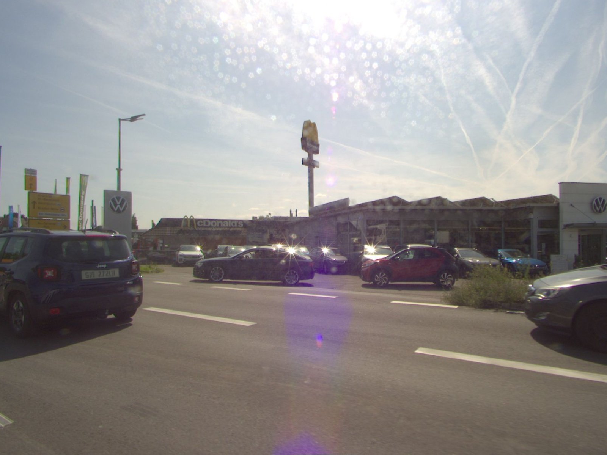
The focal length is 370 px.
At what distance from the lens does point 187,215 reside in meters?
38.5

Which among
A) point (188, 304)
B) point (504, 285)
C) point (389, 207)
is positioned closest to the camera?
point (504, 285)

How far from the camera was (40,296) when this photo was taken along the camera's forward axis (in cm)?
544

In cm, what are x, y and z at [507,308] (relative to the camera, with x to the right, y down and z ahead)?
(410, 155, 726)

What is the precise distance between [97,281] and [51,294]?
1.96 ft

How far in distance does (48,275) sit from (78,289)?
1.41 ft

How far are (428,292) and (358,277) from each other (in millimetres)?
6139

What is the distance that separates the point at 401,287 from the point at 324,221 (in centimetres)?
1379

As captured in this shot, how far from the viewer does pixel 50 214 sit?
945 inches

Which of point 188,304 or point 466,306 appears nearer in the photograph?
point 466,306

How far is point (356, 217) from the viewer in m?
23.2

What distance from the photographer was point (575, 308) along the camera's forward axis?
4767 mm

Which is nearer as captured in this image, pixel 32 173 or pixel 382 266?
pixel 382 266

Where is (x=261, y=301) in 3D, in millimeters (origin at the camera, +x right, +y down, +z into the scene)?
(-986, 1707, 8995)

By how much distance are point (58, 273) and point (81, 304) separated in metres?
0.54

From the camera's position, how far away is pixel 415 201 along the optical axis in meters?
25.0

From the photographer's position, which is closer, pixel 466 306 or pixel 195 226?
pixel 466 306

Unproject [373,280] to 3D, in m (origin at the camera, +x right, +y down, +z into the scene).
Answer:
(2.67, 1.95, 14.01)

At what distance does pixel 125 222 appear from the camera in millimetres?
20537

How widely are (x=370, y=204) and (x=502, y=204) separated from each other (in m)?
8.35

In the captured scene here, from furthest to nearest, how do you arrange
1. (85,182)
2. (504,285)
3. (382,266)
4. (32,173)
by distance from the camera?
(85,182), (32,173), (382,266), (504,285)

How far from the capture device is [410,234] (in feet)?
74.6

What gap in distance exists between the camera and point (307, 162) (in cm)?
3800
